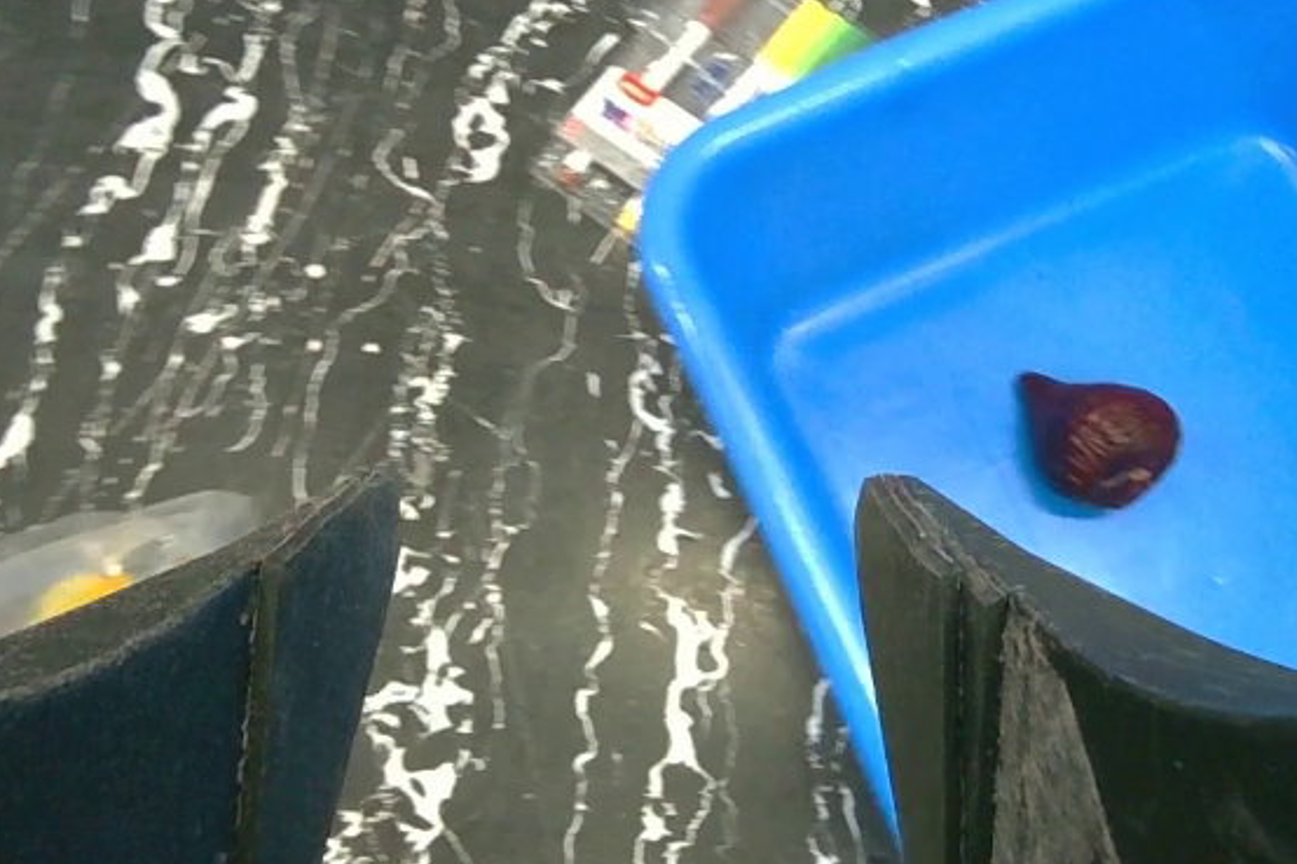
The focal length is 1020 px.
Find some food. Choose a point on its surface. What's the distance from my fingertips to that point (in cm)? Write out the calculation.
Where the fingertips would meet: at (623, 493), depth ~ 14.9 cm
Food: at (1103, 424), depth ~ 36.0 cm
Forward = object depth - fingertip depth = 36.0 - 14.9 = 21.1 cm
Right of the fingertips ~ 15.9 cm
Down from the fingertips ~ 0.0 cm
Distance = sqrt(forward**2 + right**2 + down**2) = sqrt(21.1**2 + 15.9**2 + 0.0**2) = 26.4 cm
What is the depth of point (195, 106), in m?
0.49
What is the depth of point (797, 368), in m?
0.42
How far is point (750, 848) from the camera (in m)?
0.37
